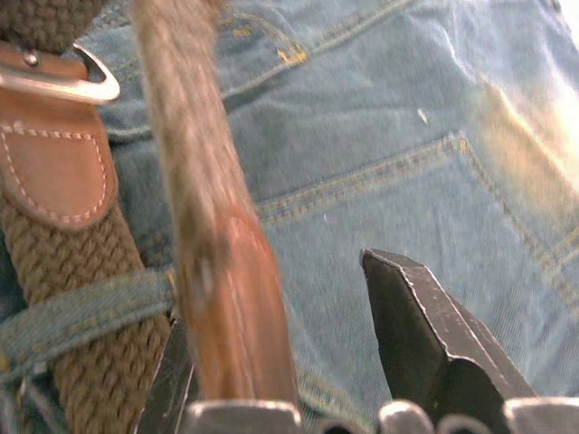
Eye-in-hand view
Query: Out of the point at 344,299 and the point at 286,78, which one is the farther away? Answer in a sentence.
Result: When the point at 344,299 and the point at 286,78 are compared by camera distance, the farther is the point at 286,78.
Query: Tell me if the point at 119,372 is nearer to the camera than 70 mm.
Result: no
Query: The point at 378,229 is how far from the point at 344,299? No need to be exact. Answer in a sentence.
Result: The estimated distance from the point at 378,229 to the point at 344,299 is 43 mm.
Query: Figure out the depth difference between the point at 346,295 and the closer point at 481,327
No need to be exact. Answer in a sentence.
Result: Along the viewing axis, the point at 346,295 lies beyond the point at 481,327 by 94 mm.
Query: Check: the point at 378,229 nearer than 100 mm to camera?
Result: no
